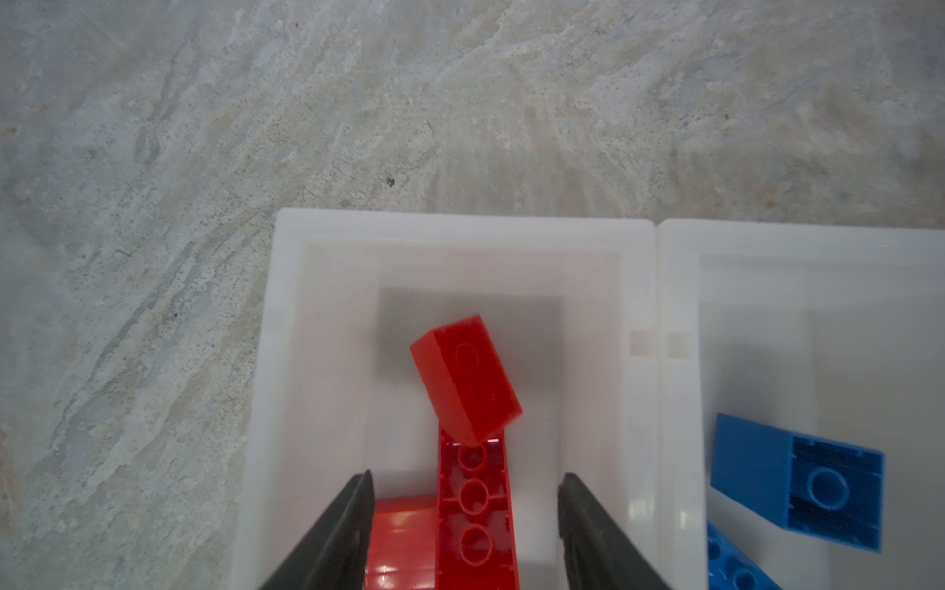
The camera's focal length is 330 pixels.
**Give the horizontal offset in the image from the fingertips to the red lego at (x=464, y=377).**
left 0.1 centimeters

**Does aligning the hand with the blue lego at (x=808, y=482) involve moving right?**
yes

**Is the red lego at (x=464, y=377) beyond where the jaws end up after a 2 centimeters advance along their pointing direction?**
yes

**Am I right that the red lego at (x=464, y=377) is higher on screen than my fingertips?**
yes

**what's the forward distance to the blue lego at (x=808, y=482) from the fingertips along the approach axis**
around 1.6 centimeters

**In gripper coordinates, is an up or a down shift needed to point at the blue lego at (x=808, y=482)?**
down

